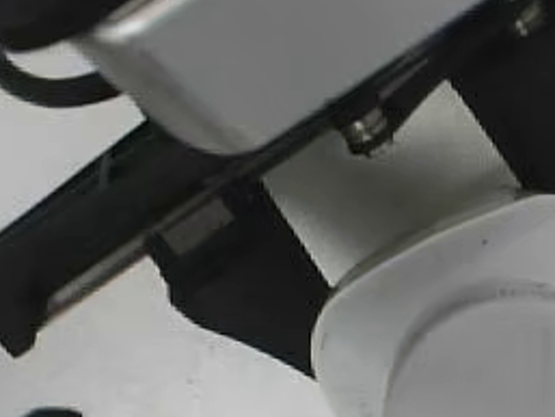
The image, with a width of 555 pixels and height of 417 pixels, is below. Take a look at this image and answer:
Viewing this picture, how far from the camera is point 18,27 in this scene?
11.3 centimetres

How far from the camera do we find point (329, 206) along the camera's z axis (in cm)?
26.8

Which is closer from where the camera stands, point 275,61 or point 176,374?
point 275,61

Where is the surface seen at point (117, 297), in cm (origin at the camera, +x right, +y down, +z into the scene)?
(-4.2, 2.3, 28.1)

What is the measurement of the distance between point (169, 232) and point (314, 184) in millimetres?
75

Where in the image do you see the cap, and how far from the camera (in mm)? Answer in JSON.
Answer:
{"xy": [512, 394], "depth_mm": 138}

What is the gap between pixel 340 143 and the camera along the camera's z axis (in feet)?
0.88

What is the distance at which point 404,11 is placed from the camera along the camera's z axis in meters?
0.11

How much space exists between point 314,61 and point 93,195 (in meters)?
0.09

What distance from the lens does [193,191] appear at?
0.20 metres

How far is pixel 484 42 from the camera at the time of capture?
7.35 inches

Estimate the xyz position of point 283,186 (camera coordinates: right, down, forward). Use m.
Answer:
(0.002, -0.005, 0.271)

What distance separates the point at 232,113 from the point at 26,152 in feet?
0.60

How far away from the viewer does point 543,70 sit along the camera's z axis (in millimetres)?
187

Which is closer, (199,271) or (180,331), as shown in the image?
(199,271)

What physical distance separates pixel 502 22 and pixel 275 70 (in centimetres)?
8.6

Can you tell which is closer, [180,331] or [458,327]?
[458,327]

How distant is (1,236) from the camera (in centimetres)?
20.8
